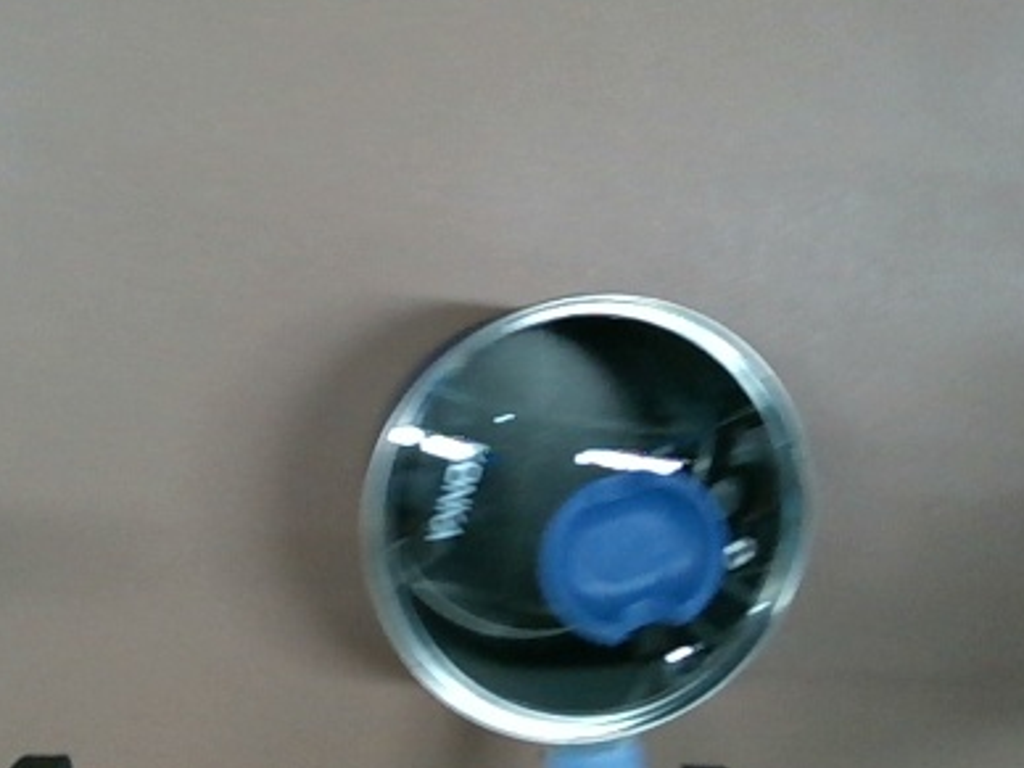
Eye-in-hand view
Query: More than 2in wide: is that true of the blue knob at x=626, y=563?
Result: yes
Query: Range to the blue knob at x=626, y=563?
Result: approximately 33.5cm
